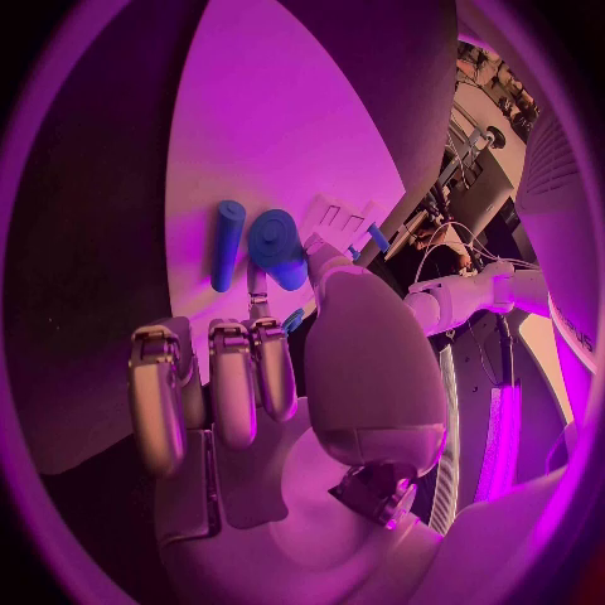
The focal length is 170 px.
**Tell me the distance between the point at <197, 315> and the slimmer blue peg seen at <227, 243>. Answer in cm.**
Roughly 8.0 centimeters

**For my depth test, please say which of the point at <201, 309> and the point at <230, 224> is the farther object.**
The point at <201, 309>

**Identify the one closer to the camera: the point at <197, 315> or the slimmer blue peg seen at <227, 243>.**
The slimmer blue peg seen at <227, 243>

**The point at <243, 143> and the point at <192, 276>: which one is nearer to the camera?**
The point at <243, 143>

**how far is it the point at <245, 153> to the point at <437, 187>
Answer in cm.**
Roughly 85.8 centimeters

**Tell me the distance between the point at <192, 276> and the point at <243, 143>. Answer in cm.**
Roughly 7.4 centimeters

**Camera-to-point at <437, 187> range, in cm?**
Roughly 52.6 centimeters

